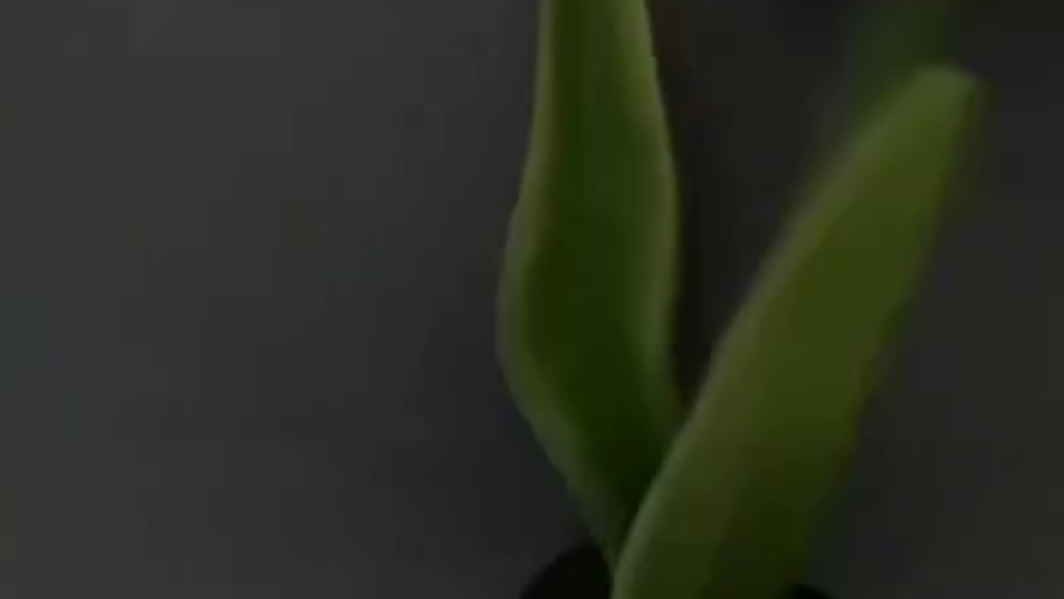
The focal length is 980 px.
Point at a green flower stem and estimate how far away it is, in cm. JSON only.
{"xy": [639, 465], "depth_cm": 9.9}
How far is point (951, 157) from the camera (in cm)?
9.9
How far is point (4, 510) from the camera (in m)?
0.12
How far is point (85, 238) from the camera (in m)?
0.11
